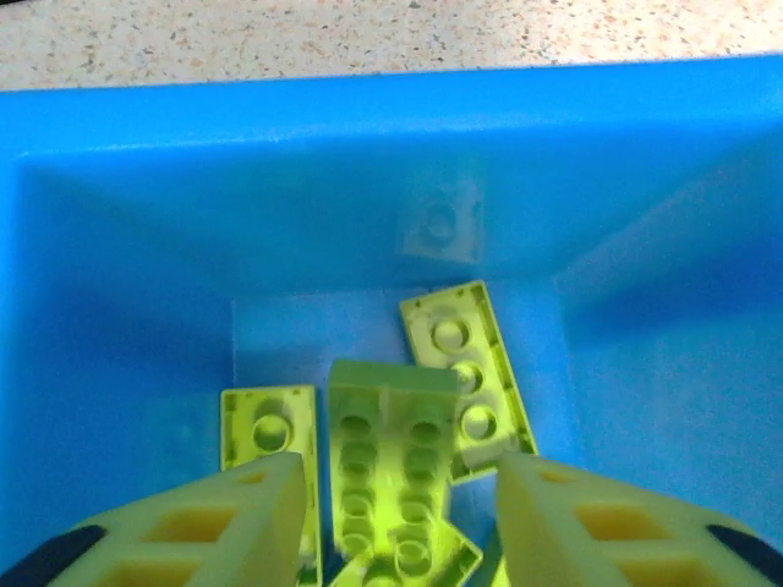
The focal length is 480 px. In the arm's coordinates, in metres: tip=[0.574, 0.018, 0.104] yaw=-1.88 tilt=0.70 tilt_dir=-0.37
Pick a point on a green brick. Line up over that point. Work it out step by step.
Green brick: pixel (389, 453)
Where the gripper would land: (393, 461)
Gap right in the picture ≈ -0.001 m
Gap up in the picture ≈ 0.002 m
Picture right, in the arm's axes = (cos(yaw), sin(yaw)) = (cos(-1.88), sin(-1.88)) = (-0.304, -0.953)
Picture up, in the arm's axes = (-sin(yaw), cos(yaw)) = (0.953, -0.304)
Move = gap right × picture right + gap up × picture up = -0.001 × (-0.304, -0.953) + 0.002 × (0.953, -0.304) = (0.002, 0.000) m
Target = tip + move = (0.574, 0.018) + (0.002, 0.000) = (0.576, 0.018) m
Distance to move = √(0.002² + 0.000²) = 0.002 m
Lined up to begin with (within 0.02 m)? 0.002 < 0.02, so yes
